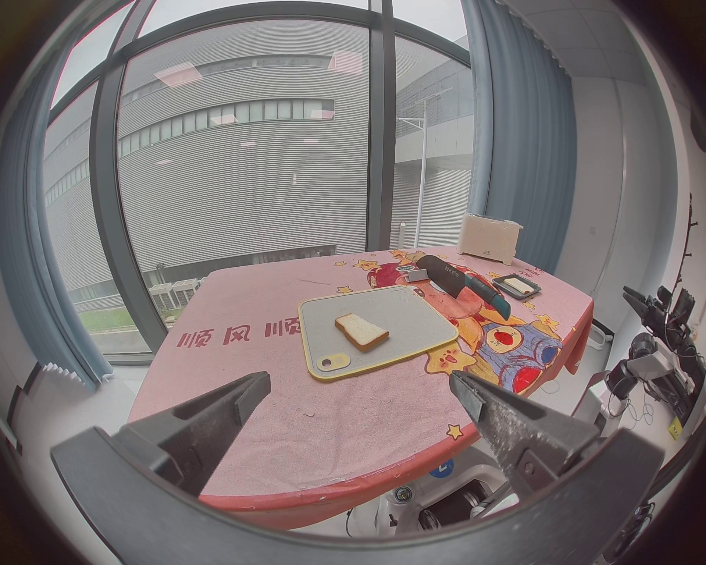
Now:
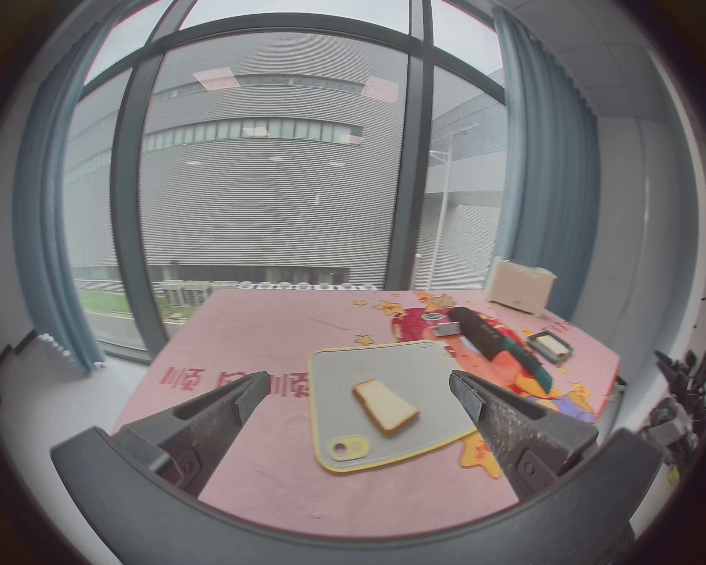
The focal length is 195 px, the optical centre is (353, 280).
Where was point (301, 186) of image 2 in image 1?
[276, 167]
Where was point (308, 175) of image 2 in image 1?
[281, 156]
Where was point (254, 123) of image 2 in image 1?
[221, 110]
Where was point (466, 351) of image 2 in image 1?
[434, 291]
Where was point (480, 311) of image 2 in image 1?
[451, 262]
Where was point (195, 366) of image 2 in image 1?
[205, 328]
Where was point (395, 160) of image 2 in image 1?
[362, 132]
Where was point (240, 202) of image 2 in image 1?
[220, 190]
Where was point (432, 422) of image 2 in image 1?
[400, 340]
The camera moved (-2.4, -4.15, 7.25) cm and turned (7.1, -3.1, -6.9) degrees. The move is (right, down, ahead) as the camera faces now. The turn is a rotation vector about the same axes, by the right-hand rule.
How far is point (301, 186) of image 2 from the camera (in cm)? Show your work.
Same point in image 1: (276, 167)
Lens distortion: too large to triangulate
Depth by eye ≈ 79.9 cm
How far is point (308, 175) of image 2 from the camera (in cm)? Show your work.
Same point in image 1: (281, 156)
Lens distortion: too large to triangulate
Depth by eye ≈ 78.8 cm
